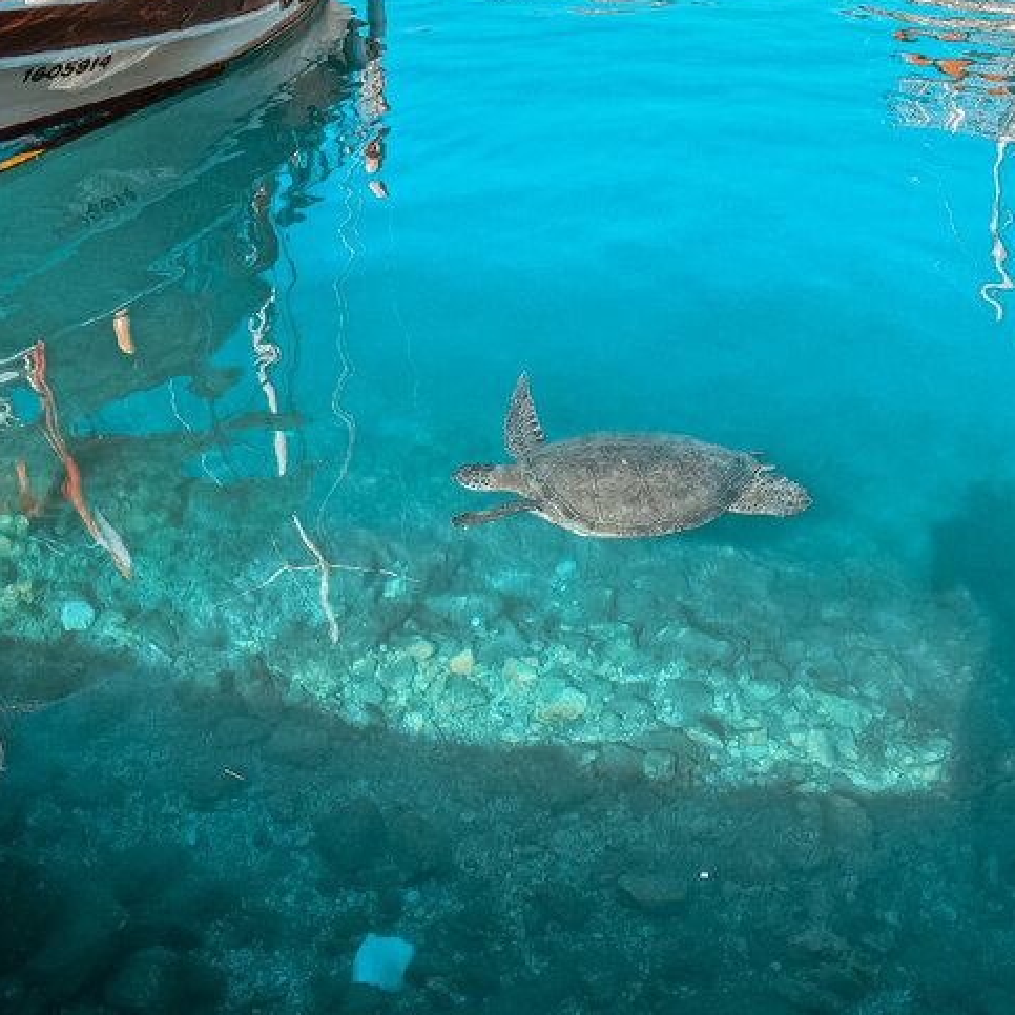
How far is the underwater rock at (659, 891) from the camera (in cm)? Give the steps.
Opposite edges: (618, 887), (691, 887)
Physical span ~ 25.3 cm
Apparent span = 691 - 618 = 73 px
Focal length ~ 1170 px
Distance = focal length * physical span / apparent span = 1170 * 25.3 / 73 = 405.5 cm
